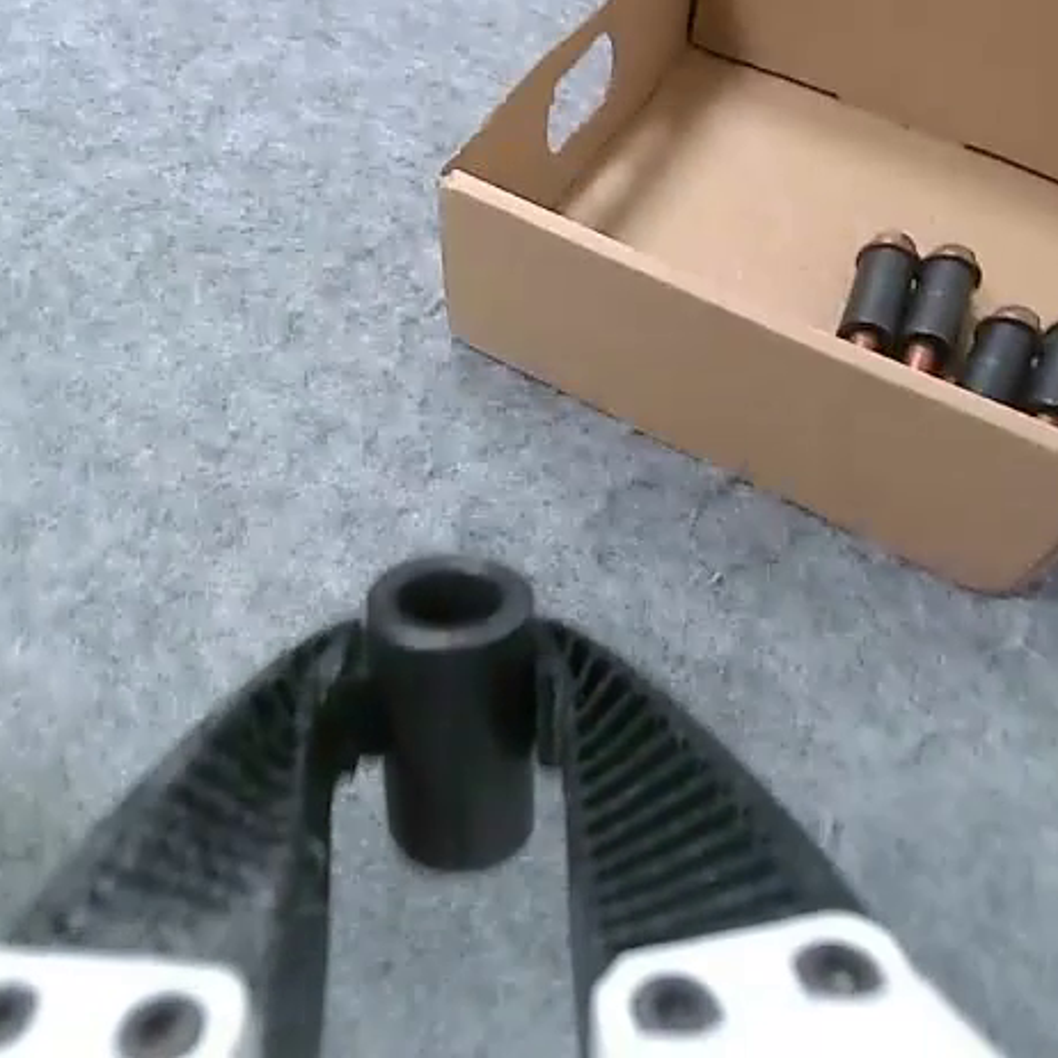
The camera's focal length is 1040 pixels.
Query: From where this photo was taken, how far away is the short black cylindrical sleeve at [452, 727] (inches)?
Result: approximately 4.8 inches
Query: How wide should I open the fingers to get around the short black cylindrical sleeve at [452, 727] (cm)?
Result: approximately 1.9 centimetres
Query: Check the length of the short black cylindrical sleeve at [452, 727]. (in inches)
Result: approximately 1.5 inches
